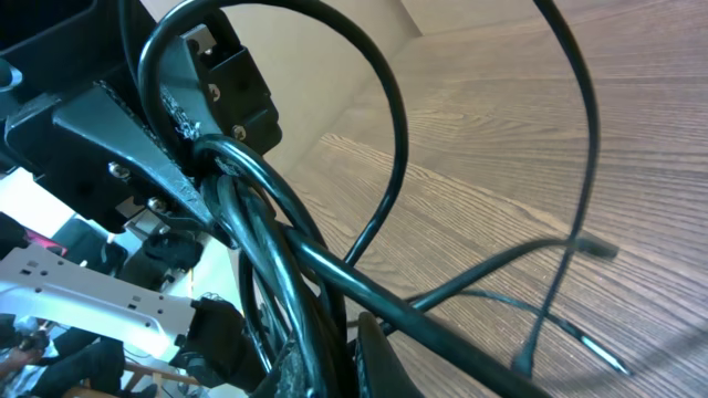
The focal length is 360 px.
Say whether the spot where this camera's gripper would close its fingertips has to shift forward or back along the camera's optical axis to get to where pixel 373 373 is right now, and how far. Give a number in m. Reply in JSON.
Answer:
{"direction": "back", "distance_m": 0.033}

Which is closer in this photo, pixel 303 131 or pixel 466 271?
pixel 466 271

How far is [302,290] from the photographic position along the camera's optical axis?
7.8 centimetres

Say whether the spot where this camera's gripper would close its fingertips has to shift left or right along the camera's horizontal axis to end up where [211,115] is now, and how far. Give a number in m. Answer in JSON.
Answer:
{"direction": "left", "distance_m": 0.044}

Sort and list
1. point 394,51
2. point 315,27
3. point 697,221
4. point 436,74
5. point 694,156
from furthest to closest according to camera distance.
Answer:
point 394,51 → point 315,27 → point 436,74 → point 694,156 → point 697,221

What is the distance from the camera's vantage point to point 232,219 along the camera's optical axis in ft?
0.30

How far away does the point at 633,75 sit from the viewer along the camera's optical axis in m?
0.45

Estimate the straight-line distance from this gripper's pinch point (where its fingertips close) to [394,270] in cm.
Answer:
42.3

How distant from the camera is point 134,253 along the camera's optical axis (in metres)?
3.33

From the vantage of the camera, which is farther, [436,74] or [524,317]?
[436,74]

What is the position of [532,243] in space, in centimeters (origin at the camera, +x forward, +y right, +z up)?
(38.0, 19.4, -5.0)

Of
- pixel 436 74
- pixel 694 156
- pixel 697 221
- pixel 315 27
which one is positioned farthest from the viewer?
pixel 315 27

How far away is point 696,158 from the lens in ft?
1.11

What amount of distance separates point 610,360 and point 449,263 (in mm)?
192

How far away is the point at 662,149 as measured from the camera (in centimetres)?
36.4

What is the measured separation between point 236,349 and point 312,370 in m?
0.43

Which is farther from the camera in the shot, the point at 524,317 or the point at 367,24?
the point at 367,24

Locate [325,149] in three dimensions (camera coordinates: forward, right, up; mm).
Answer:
(946, -66, 125)

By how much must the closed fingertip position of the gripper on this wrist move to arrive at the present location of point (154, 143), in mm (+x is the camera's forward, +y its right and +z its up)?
(18, -62, 52)

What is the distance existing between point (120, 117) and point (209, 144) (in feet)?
0.14

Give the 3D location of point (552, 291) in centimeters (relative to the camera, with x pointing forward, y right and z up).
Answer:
(34.8, 19.7, -9.2)

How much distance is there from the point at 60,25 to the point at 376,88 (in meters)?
0.91

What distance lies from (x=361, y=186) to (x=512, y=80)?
0.33 metres

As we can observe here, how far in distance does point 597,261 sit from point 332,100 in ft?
2.69

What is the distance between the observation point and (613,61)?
0.48 metres

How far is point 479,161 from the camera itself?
532mm

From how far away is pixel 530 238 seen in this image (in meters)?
0.40
